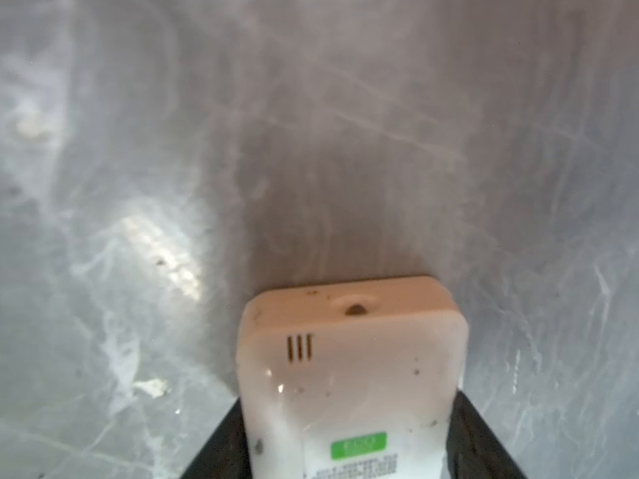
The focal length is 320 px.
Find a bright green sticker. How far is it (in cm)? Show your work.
Position in the image: (346, 448)
Edge pixels: (330, 452), (386, 440)
Size in the image = √((386 - 330)² + (452 - 440)²) = 57 px
Real size ≈ 1.5 cm
Distance = focal length · real size / size in the image = 320 · 1.5 / 57 = 8.4 cm
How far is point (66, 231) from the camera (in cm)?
6.9
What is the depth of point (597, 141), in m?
0.083
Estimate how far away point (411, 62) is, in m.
0.067
